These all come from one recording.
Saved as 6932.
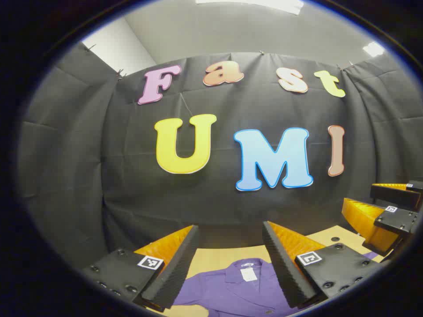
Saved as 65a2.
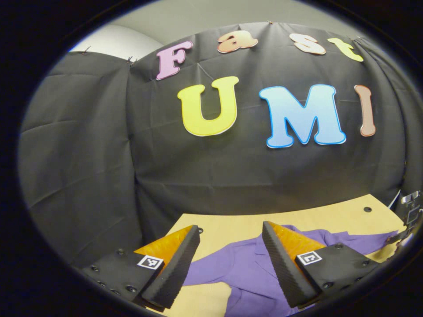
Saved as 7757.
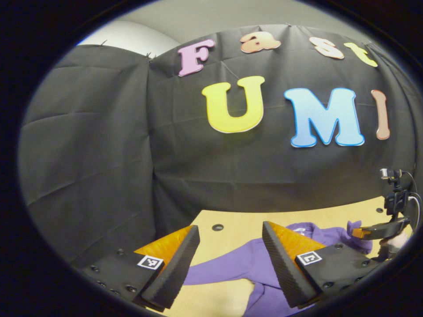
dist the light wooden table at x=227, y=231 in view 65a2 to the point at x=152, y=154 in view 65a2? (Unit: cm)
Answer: Around 68.1 cm, point to point.
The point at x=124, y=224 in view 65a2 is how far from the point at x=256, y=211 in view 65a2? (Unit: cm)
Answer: 94.4 cm or so.
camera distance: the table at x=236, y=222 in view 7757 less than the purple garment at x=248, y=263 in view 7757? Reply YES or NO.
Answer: NO.
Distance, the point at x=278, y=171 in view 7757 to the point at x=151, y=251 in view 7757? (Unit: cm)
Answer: I get 66.1 cm.
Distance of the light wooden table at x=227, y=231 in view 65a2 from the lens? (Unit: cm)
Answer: Estimated at 56.5 cm.
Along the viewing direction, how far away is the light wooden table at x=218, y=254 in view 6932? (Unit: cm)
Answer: The camera is 55.0 cm from the light wooden table at x=218, y=254 in view 6932.
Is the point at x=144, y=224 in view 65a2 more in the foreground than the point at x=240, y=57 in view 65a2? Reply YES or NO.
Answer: NO.
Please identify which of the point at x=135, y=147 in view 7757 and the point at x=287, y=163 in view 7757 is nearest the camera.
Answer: The point at x=287, y=163 in view 7757 is nearer.
